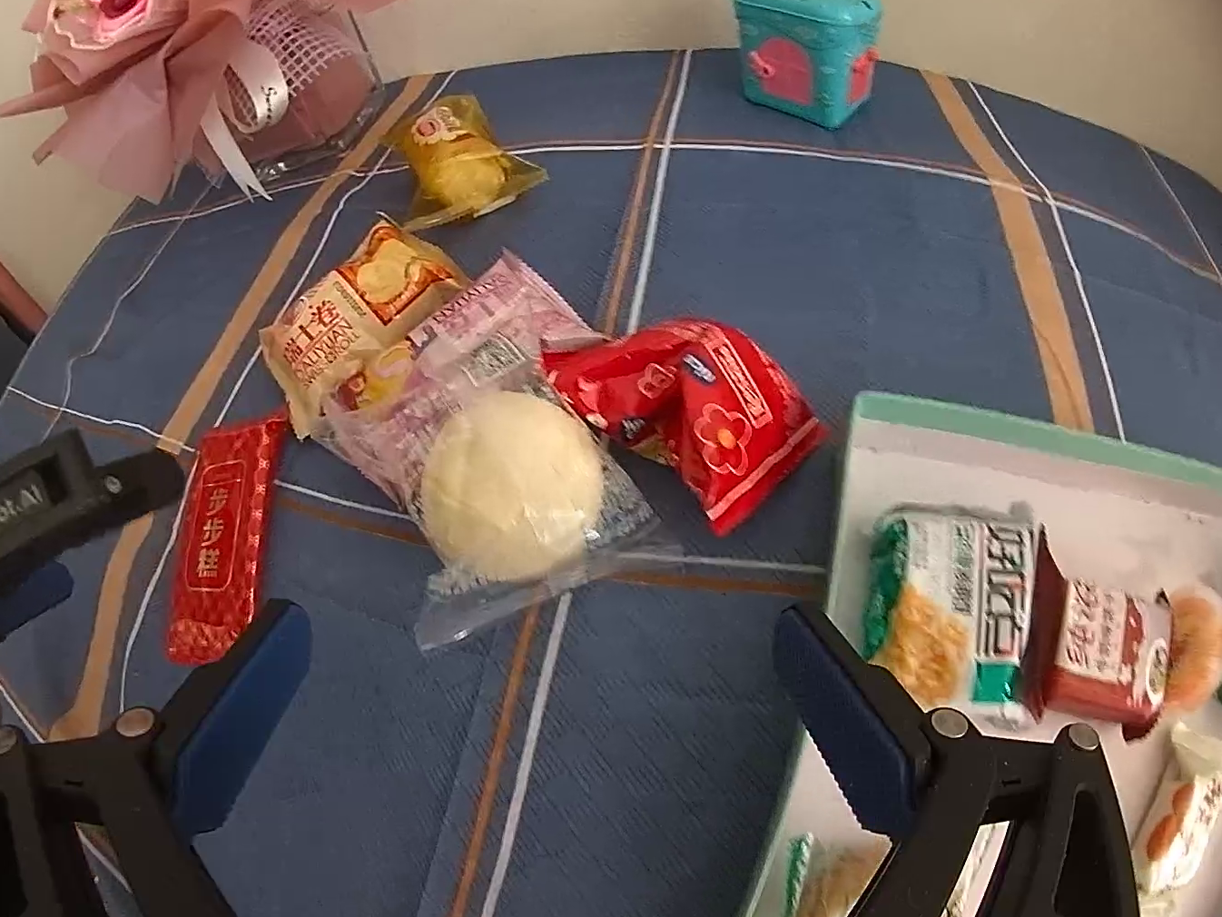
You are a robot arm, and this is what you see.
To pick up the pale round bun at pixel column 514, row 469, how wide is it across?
I'd say 5 centimetres.
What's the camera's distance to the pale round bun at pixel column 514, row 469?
Depth: 15 centimetres.
